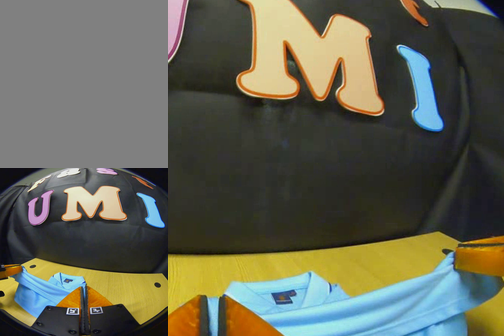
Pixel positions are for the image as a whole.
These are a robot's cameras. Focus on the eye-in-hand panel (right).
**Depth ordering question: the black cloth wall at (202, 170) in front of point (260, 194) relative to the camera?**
yes

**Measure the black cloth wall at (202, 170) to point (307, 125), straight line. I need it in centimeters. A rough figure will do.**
21

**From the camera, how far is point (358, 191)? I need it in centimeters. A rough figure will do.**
52

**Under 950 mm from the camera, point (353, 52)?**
yes

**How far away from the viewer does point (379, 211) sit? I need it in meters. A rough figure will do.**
0.58

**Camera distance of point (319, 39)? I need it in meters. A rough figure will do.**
0.43

